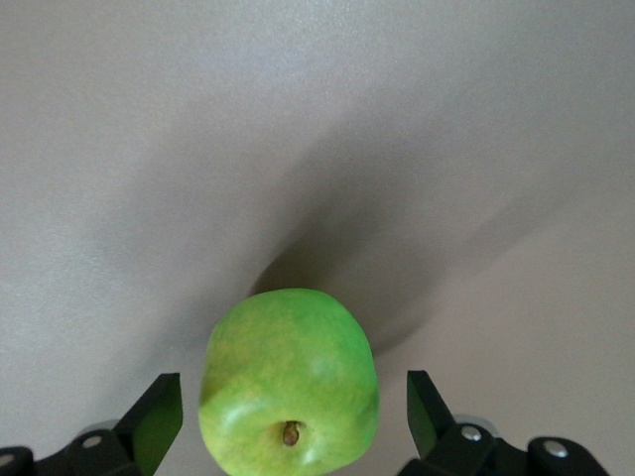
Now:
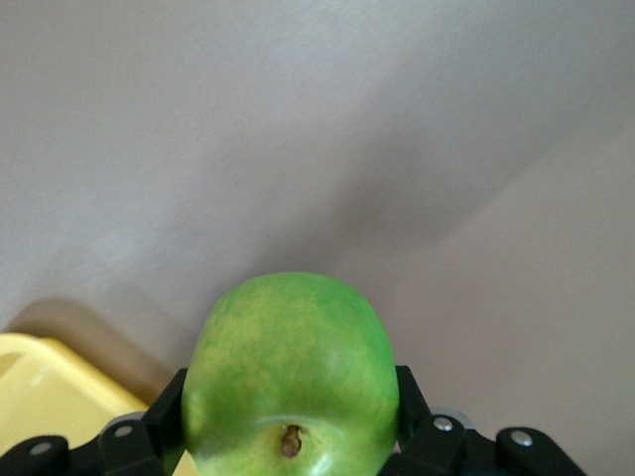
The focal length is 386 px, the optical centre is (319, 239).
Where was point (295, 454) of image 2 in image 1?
moved
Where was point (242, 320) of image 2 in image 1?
moved
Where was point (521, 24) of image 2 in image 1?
[286, 212]
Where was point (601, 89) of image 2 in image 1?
[393, 280]
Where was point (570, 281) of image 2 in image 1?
[386, 461]
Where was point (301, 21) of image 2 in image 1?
[11, 203]
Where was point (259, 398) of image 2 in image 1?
moved
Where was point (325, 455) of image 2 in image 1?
moved
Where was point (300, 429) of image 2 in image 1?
moved
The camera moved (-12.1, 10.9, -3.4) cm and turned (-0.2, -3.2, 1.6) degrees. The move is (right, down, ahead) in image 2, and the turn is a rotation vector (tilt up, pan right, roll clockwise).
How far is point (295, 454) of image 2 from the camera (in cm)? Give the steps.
Match in image 1: it moved, so can't triangulate
Depth ≈ 12.1 cm
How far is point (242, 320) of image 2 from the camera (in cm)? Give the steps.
Match in image 1: it moved, so can't triangulate
Depth ≈ 12.7 cm
